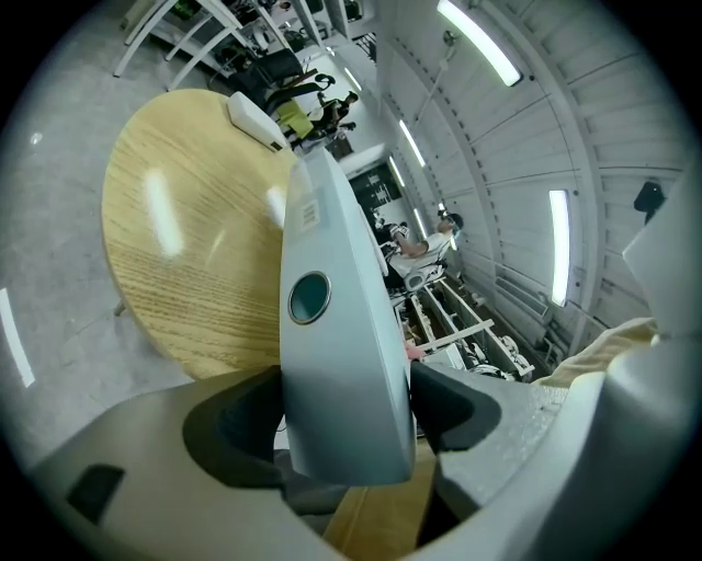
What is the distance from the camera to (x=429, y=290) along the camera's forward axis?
135.38 inches

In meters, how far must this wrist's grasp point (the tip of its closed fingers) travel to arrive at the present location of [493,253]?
3.56

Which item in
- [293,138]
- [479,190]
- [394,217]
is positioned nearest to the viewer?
[479,190]

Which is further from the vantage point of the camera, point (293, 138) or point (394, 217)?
point (394, 217)

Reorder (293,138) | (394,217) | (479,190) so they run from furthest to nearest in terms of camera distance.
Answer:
(394,217) > (293,138) > (479,190)

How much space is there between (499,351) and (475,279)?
2689 mm

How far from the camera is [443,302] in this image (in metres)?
3.48

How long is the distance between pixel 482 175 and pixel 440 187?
168.5cm

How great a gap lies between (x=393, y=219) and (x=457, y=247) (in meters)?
1.98

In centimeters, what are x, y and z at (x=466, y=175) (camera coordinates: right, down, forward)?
(219.6, -200.9, 244.7)

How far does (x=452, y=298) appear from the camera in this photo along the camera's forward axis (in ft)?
10.16

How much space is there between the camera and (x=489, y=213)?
7.346 ft

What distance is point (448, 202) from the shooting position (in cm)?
358.0

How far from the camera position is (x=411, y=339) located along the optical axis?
253.8 cm

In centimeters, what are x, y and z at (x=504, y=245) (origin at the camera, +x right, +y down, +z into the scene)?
(273.5, -63.7, 230.5)

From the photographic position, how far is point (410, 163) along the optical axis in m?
3.82

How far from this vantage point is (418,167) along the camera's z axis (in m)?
3.75

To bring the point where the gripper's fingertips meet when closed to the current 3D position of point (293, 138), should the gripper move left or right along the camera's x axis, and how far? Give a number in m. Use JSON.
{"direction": "left", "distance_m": 1.156}

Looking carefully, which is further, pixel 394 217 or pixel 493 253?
pixel 394 217

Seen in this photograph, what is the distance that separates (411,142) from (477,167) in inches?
68.35

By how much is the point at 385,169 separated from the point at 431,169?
1.24 metres

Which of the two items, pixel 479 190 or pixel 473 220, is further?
pixel 473 220

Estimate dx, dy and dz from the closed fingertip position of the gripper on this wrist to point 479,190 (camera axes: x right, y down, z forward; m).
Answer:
(2.141, -1.581, 2.031)

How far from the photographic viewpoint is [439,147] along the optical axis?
270.9 cm

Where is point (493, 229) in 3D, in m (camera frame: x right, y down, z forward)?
(2.507, -0.920, 2.325)

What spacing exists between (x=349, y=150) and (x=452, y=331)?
5.26 metres
